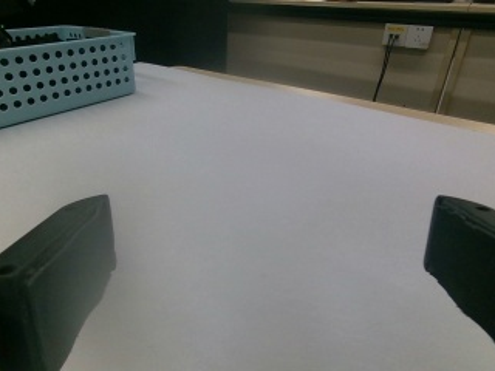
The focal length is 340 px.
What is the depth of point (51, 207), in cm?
25.1
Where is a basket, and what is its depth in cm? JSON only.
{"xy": [11, 76], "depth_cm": 37.0}
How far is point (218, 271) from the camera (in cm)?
19.8
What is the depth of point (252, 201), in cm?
25.9
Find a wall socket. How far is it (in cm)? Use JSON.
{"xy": [407, 36], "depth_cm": 126.9}
